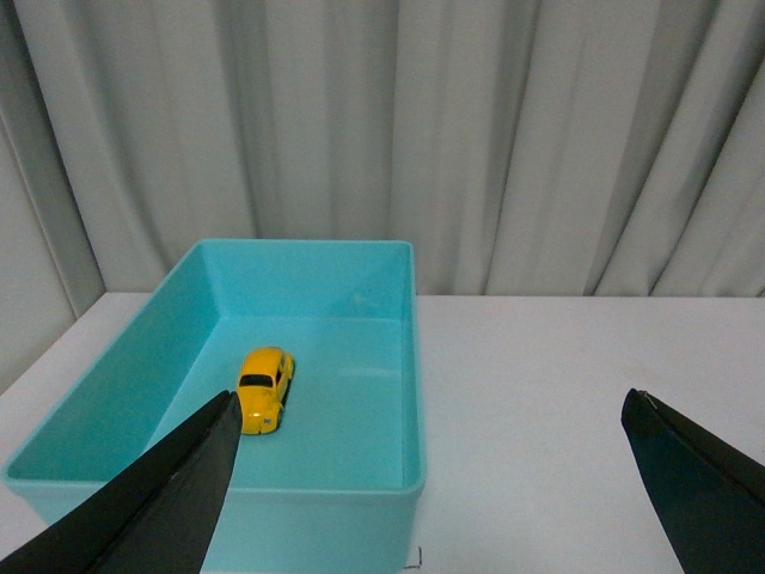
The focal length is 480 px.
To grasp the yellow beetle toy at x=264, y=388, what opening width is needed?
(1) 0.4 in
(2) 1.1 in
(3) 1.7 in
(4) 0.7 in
3

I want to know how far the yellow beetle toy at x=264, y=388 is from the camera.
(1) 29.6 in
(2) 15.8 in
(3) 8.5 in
2

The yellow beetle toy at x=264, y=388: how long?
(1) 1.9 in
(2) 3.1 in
2

